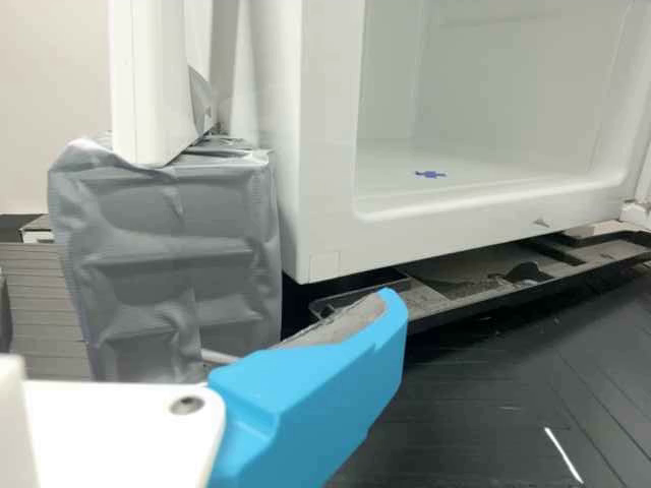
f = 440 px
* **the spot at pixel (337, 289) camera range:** 25 centimetres
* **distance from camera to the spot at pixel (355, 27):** 21 centimetres
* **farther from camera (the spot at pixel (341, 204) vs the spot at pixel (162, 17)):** the spot at pixel (341, 204)
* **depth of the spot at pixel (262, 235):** 21 centimetres
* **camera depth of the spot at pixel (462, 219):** 28 centimetres
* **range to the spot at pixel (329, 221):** 24 centimetres
